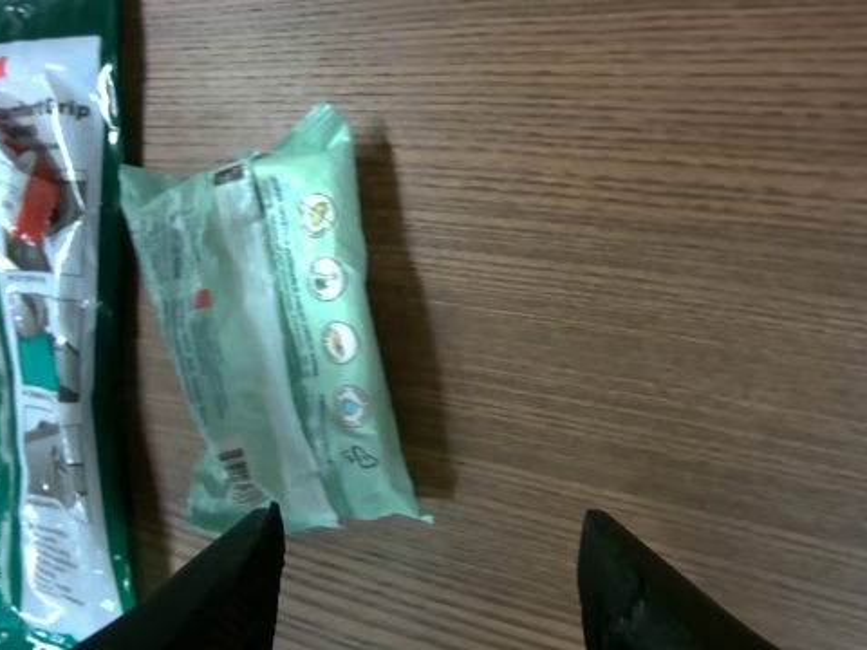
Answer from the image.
**Question:** Relative to the point where the closed fingertips meet, find the position of the packet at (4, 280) along the camera axes x right, y up, z backward. Give the answer in inches.
**Answer:** (-6.7, 2.0, -5.4)

**Question:** I'm trying to figure out where the light-green pouch is compared to the tips of the gripper fingers. Can you give me x, y, z in inches? The axes follow the camera: x right, y up, z backward.
**Answer:** (-2.2, 2.5, -3.2)

